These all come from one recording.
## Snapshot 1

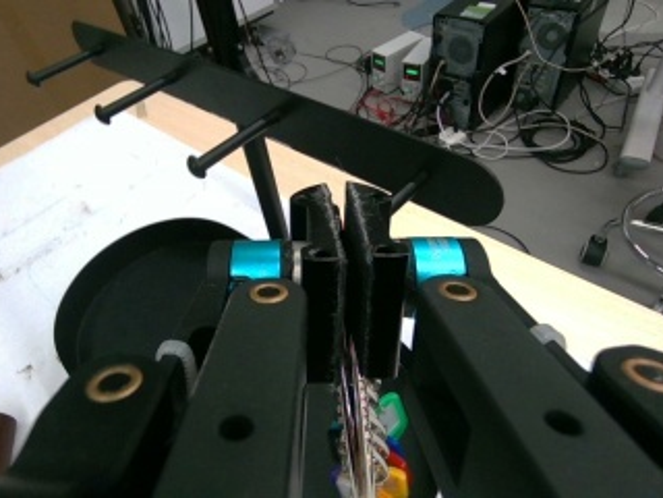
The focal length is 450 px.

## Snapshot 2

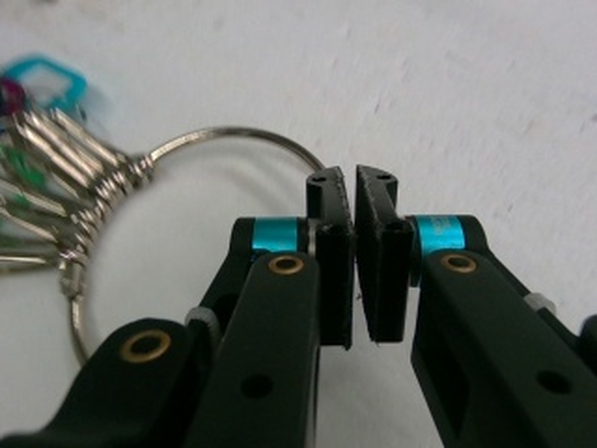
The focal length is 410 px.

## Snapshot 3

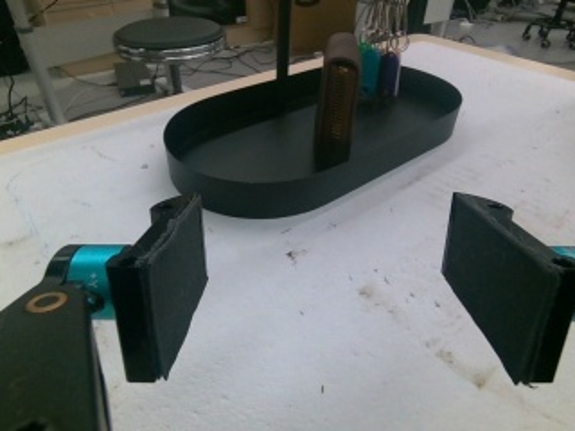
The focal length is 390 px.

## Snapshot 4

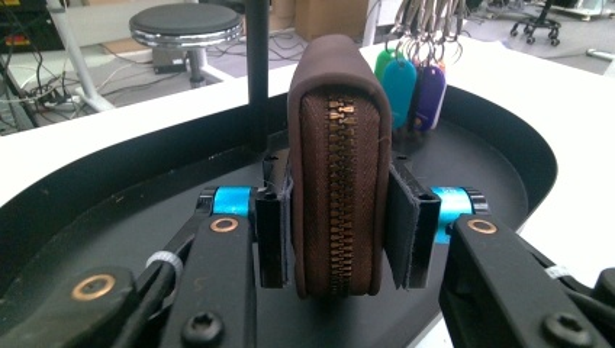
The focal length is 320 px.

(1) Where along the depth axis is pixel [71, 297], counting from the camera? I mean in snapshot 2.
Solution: Seen from the camera, pixel [71, 297] lies at a depth of 4.9 inches.
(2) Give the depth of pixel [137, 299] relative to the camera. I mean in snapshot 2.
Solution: The distance between the lens and pixel [137, 299] is 4.9 inches.
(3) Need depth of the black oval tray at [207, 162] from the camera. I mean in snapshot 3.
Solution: Looking through the camera, the black oval tray at [207, 162] is about 12.8 inches away.
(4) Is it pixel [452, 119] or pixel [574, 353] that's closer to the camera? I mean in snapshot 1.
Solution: Of pixel [452, 119] and pixel [574, 353], the lower depth value goes to pixel [574, 353].
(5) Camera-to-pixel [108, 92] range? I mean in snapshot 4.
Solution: The camera sees pixel [108, 92] at a depth of 63.4 inches.
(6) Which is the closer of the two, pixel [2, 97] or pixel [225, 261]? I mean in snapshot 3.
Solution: When pixel [2, 97] and pixel [225, 261] are compared by distance to the camera, the closer is pixel [225, 261].
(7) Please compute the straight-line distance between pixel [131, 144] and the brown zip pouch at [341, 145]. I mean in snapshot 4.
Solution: The real-world distance between pixel [131, 144] and the brown zip pouch at [341, 145] is approximately 5.2 inches.
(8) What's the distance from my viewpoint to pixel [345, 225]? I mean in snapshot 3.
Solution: The distance between the lens and pixel [345, 225] is 10.4 inches.
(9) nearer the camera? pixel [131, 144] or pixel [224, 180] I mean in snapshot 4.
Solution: Of the two, pixel [131, 144] and pixel [224, 180], the one nearest the camera is pixel [131, 144].
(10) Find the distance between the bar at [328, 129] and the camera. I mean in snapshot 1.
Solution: The bar at [328, 129] sits 6.3 inches from the camera.
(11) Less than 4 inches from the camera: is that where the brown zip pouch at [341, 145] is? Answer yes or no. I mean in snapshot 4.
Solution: Yes
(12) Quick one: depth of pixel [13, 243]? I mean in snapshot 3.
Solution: The estimated depth of pixel [13, 243] from the camera is 9.8 inches.
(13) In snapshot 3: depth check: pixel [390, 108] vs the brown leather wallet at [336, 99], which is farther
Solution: As for pixel [390, 108] and the brown leather wallet at [336, 99], the farther away is pixel [390, 108].
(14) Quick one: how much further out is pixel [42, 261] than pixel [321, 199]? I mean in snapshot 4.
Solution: Depth-wise, pixel [42, 261] exceeds pixel [321, 199] by 2.1 inches.
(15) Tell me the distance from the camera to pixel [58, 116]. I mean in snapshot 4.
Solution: From where the picture was taken, pixel [58, 116] is about 56.4 inches away.
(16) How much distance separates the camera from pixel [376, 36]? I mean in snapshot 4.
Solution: The distance between the camera and pixel [376, 36] comes out to 80.9 inches.
